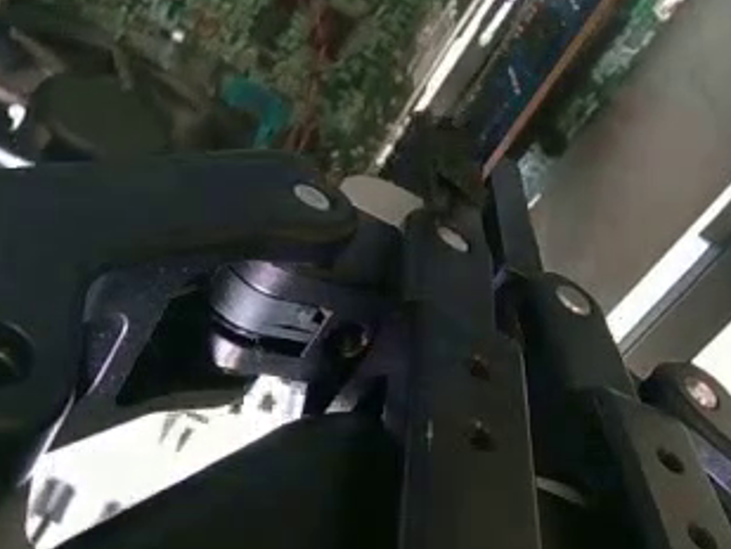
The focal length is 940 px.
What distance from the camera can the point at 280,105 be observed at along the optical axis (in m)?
0.393

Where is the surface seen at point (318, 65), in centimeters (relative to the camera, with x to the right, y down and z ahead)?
(-1.9, -8.6, 38.4)

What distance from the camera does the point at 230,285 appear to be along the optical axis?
0.104 m

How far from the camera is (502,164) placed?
0.499 feet

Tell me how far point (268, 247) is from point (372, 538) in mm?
37

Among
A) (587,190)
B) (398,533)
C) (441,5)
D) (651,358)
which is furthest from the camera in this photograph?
(587,190)

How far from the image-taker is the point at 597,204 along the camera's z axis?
356mm

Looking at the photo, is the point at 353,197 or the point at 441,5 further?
the point at 441,5

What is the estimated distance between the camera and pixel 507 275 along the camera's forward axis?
0.129m

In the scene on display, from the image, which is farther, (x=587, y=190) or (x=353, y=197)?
(x=587, y=190)

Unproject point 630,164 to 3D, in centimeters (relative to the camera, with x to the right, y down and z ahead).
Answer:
(10.0, -4.2, 34.7)

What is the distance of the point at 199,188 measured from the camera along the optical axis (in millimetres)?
101

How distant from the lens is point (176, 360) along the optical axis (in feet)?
0.340

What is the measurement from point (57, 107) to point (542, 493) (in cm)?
23.3

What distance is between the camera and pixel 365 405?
0.101 metres

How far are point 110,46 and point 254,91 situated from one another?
74 mm

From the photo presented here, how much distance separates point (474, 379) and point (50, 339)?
3.8cm

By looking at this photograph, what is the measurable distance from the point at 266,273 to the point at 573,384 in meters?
0.037

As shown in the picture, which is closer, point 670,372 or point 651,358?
point 670,372

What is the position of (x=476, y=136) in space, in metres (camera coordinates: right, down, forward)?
(0.019, -0.023, 0.156)

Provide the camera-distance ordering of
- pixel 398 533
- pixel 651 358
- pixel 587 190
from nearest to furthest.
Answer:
1. pixel 398 533
2. pixel 651 358
3. pixel 587 190

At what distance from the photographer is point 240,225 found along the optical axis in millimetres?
100

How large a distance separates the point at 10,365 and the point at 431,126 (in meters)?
0.094
